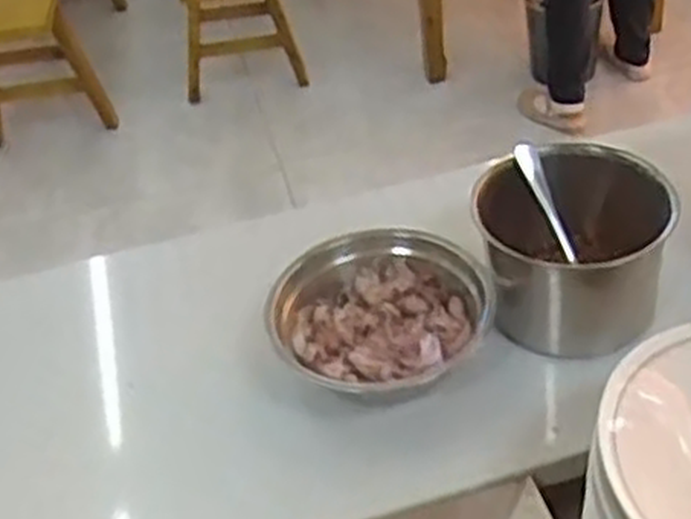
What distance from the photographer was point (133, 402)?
2.514 ft

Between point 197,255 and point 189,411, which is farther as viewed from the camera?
point 197,255

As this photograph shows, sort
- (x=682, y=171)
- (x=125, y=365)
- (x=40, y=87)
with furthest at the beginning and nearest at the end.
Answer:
(x=40, y=87) → (x=682, y=171) → (x=125, y=365)

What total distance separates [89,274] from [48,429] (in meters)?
0.150

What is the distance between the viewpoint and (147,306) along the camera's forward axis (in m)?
0.851

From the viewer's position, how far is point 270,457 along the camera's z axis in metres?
0.741

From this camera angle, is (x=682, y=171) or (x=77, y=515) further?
(x=682, y=171)

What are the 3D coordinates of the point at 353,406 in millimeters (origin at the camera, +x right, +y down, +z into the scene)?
(6, 109, 768)

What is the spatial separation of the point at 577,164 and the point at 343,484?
312 millimetres

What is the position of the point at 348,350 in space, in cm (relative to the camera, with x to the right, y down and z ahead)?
(0.3, 6.9, 78.3)

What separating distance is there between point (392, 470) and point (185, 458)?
14.6 centimetres

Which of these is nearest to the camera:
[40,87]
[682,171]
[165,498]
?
[165,498]

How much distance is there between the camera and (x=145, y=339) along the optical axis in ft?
2.672

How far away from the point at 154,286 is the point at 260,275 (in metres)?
0.099

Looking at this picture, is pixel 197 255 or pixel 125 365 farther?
pixel 197 255

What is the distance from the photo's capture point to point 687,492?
615 mm

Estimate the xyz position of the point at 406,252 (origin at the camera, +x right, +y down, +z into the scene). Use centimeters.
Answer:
(5.0, -0.6, 83.0)

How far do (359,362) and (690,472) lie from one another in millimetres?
253

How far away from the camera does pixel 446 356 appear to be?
2.466ft

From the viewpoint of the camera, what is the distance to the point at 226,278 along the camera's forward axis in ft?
3.012

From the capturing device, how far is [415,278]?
82.4 centimetres

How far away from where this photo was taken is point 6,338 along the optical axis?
875 mm

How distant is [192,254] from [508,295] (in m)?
0.298
